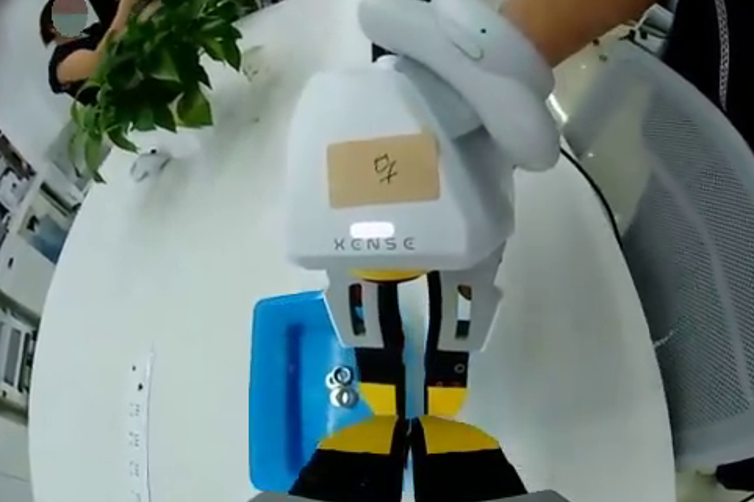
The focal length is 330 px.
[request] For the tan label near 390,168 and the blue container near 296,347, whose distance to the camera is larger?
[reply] the blue container
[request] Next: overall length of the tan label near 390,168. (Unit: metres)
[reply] 0.025 m
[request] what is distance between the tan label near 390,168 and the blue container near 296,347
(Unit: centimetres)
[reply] 27.2 cm
